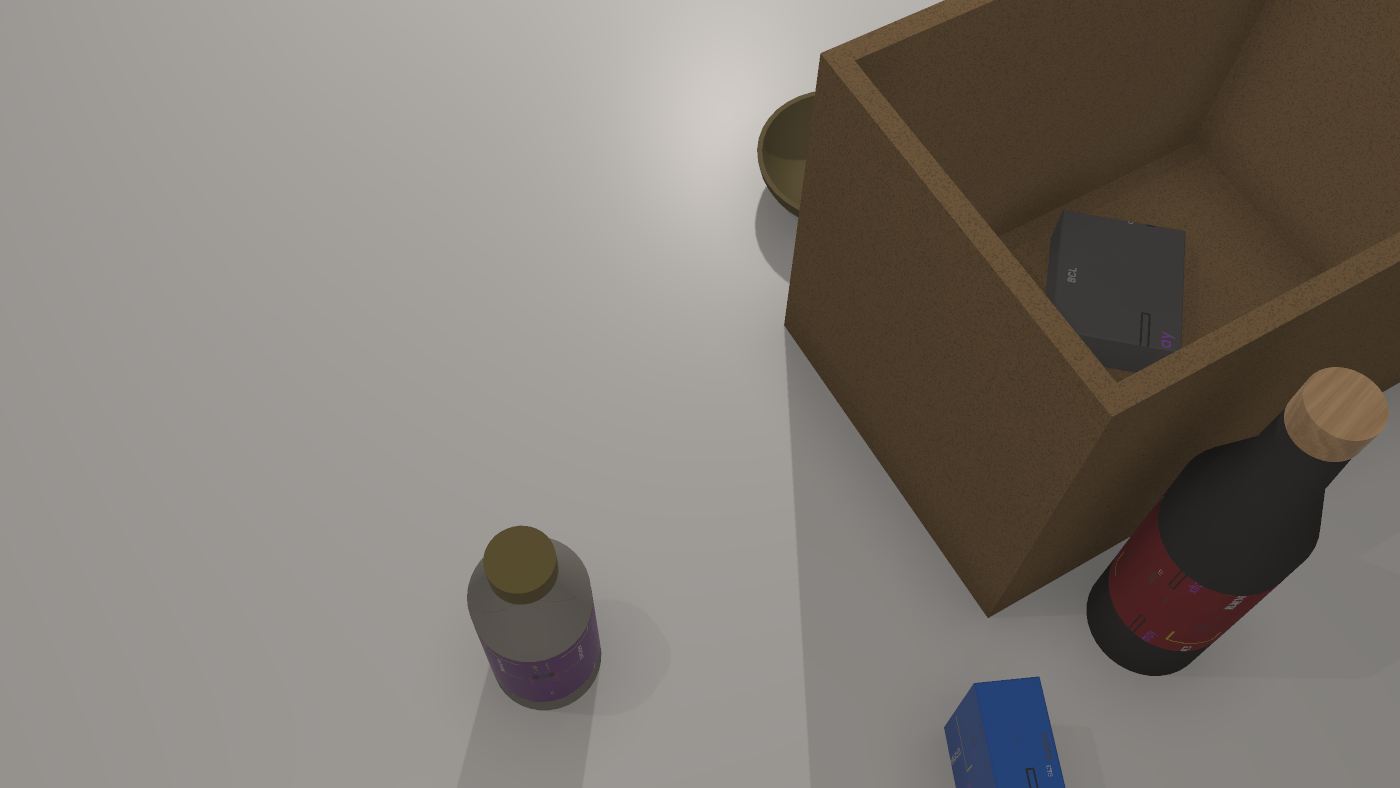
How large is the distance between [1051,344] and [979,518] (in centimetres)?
15.2

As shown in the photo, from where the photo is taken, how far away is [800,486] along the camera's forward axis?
709mm

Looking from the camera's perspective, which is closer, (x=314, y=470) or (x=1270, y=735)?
(x=1270, y=735)

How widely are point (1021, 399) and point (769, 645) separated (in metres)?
0.202

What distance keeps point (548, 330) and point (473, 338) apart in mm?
42

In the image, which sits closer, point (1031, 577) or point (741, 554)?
point (1031, 577)

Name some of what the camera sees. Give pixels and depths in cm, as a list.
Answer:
- box (1119, 287): 73.4 cm

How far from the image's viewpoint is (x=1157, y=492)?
0.639 m

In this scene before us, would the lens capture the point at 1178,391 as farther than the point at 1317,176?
No

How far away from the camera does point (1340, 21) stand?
68.0 centimetres

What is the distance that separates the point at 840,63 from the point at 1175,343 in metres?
0.276

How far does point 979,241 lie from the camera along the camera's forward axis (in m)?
0.518

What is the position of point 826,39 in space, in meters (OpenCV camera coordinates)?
(0.082, -0.231, 0.862)

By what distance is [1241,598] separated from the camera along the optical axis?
0.563m

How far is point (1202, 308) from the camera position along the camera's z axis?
0.763 meters

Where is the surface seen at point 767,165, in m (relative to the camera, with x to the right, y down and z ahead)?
(0.040, -0.136, 0.787)

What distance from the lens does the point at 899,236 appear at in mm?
573

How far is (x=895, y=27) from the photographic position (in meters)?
0.572
